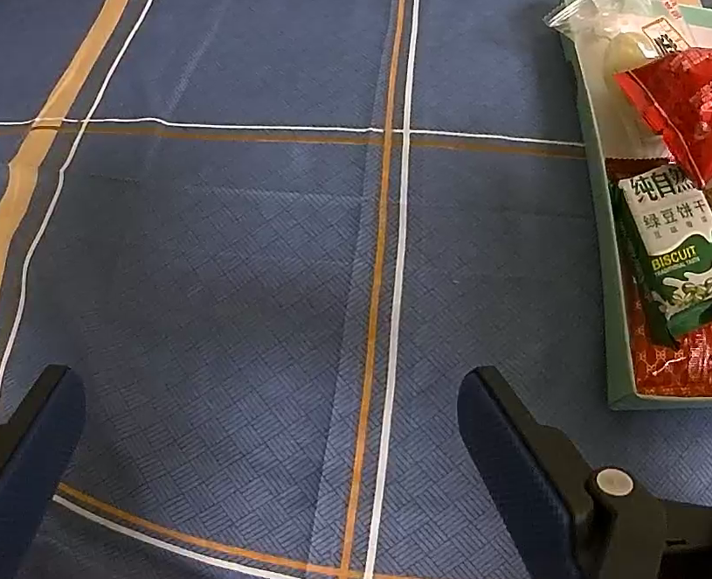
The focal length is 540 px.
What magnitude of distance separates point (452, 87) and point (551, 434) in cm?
23.2

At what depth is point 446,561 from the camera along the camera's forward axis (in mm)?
191

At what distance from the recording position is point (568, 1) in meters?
0.261

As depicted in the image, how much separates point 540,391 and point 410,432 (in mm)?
57

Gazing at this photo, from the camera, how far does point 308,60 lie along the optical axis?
297mm

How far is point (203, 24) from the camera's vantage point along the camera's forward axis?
32.0cm

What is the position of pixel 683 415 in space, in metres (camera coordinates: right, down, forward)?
(0.147, 0.058, 0.202)

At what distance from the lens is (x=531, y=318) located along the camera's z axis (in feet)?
0.743

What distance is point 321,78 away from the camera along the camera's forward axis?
0.290 m

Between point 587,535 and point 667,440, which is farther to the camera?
point 667,440

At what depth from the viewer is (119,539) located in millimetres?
201

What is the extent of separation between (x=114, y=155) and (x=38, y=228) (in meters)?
0.063

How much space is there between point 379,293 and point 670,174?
14.3 cm

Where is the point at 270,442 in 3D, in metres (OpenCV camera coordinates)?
(-0.034, 0.064, 0.216)

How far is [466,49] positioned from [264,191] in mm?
147

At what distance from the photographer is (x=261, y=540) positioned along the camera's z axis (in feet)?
0.656

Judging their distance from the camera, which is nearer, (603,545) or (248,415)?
(603,545)

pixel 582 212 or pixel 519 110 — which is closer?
pixel 582 212

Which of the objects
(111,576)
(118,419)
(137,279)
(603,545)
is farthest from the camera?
(137,279)

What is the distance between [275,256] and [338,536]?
12.9 cm

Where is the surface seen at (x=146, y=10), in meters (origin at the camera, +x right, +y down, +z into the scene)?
(-0.150, -0.204, 0.334)

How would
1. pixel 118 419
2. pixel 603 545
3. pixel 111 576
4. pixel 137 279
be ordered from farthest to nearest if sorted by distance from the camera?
pixel 137 279 > pixel 118 419 > pixel 111 576 > pixel 603 545

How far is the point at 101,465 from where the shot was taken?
215 mm
